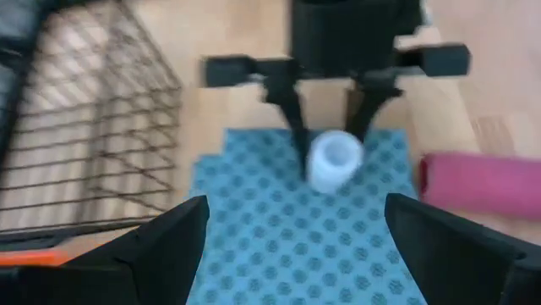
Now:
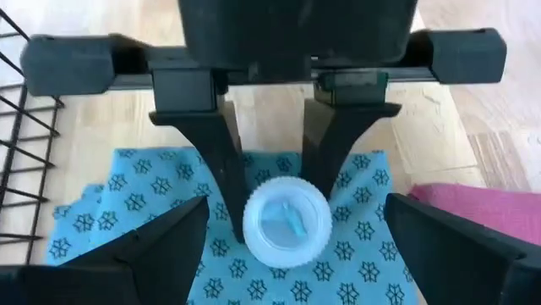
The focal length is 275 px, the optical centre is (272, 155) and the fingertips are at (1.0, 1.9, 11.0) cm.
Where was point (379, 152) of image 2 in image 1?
[398, 128]
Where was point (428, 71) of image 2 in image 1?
[420, 69]
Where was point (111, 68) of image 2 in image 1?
[245, 72]
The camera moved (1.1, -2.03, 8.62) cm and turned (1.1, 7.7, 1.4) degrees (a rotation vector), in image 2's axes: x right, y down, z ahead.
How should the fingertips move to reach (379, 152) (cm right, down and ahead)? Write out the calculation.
In image 1: (398, 128)
Lens distortion: small
With the camera's turn undone = (398, 128) rotated by (-1.1, -7.7, -1.4) degrees = (355, 132)
Parallax in x = 355 − 379 = -24 px
Pixels from centre = 355 − 272 = 83 px
Depth = (focal length × move right − pixels from centre × move ahead) / parallax = (275 × 1.1 − 83 × 8.62) / (-24) = (302.5 − 715.46) / (-24) = -412.96 / (-24) = 17.2 cm
Right of the camera = (x − centre x) × depth / focal length = (379 − 272) × 17.2 / 275 = 6.7 cm
Down from the camera = (y − centre y) × depth / focal length = (152 − 155) × 17.2 / 275 = -0.2 cm
Offset = (right, down, depth) − fingertips = (6.7, -0.2, 17.2) − (1.0, 1.9, 11.0) = (5.7, -2.1, 6.2) cm
Between the fingers? no
